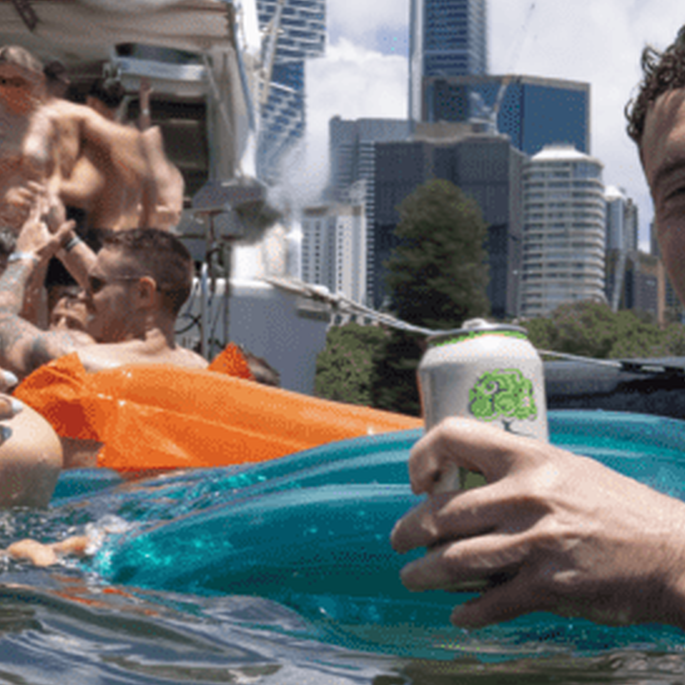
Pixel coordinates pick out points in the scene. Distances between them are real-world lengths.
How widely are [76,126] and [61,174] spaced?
1.10 ft

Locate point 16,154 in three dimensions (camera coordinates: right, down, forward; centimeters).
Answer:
(-186, -107, 769)

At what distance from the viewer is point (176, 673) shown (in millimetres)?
1775

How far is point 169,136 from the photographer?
1089 cm

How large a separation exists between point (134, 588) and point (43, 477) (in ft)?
1.00

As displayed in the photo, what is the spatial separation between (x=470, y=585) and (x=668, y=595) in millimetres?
235

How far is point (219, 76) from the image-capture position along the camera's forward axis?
10001 mm

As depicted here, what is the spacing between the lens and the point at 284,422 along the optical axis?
4562 mm

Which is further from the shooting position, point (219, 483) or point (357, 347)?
point (357, 347)

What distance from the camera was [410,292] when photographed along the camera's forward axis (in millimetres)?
52253

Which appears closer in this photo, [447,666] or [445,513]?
[445,513]

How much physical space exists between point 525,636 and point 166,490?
1392 mm

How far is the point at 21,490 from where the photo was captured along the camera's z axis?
2.52 metres

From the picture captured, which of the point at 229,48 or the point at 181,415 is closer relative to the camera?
the point at 181,415

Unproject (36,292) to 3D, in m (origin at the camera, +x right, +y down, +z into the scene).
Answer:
(-1.59, -0.26, 7.02)

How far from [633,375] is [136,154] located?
4009 mm

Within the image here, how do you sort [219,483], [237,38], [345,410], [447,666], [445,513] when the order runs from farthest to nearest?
[237,38] → [345,410] → [219,483] → [447,666] → [445,513]

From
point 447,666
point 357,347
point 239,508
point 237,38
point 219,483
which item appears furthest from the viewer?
point 357,347

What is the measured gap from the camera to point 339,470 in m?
2.83

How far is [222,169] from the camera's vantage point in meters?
10.9

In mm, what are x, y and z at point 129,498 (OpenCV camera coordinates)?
(-534, 387, 3427)

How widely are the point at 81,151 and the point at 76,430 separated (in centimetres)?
409

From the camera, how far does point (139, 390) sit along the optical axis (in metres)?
4.66
